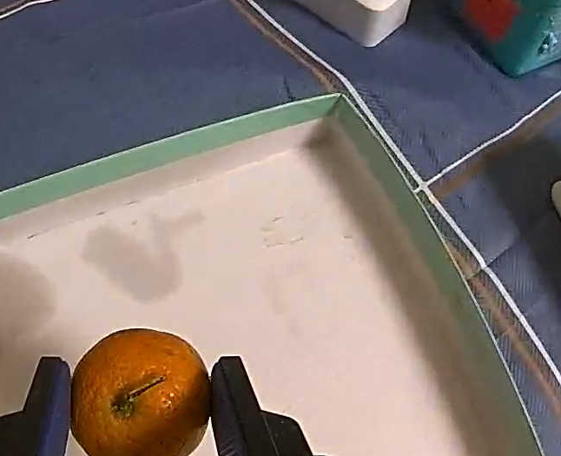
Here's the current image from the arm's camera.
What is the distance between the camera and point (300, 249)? About 8.9 inches
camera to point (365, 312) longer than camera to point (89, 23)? No
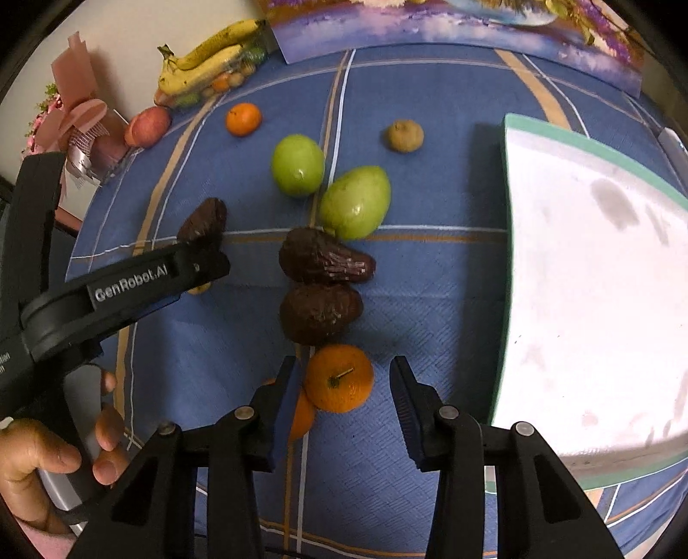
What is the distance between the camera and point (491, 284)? About 5.3 inches
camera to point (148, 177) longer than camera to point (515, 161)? Yes
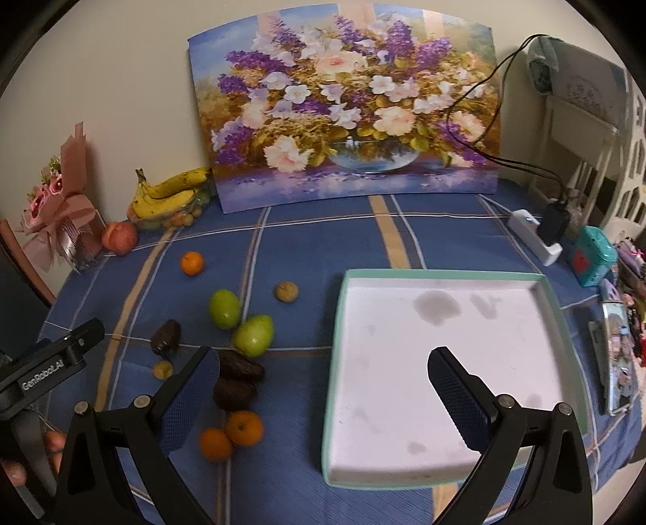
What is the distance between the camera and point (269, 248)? About 14.7 inches
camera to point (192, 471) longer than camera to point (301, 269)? No
